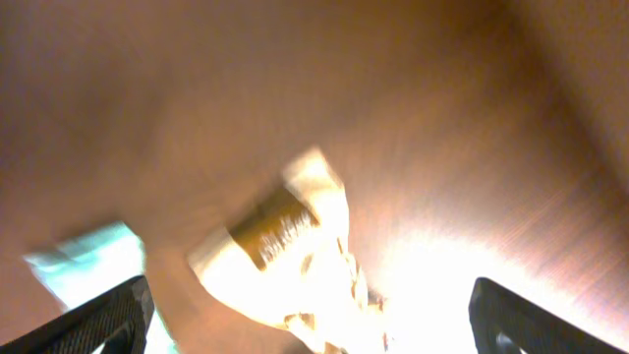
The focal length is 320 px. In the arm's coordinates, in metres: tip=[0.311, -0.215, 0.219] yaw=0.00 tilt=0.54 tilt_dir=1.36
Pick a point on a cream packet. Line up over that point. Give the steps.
Cream packet: at (286, 247)
Spot straight below the gripper: (285, 237)
Offset right in the image ~ 0.001 m
Offset up in the image ~ -0.008 m
Image right, in the arm's axes = (cos(yaw), sin(yaw)) = (cos(0.00), sin(0.00)) = (1.000, 0.000)
Image up, in the arm's axes = (-sin(yaw), cos(yaw)) = (0.000, 1.000)
Move = offset right * image right + offset up * image up = 0.001 * (1.000, 0.000) + (-0.008) * (0.000, 1.000) = (0.001, -0.008) m
Target = tip + move = (0.311, -0.215) + (0.001, -0.008) = (0.312, -0.223) m
Distance to move = sqrt(0.001**2 + (-0.008)**2) = 0.008 m
Lined up already (within 0.02 m)? 0.008 < 0.02, so yes
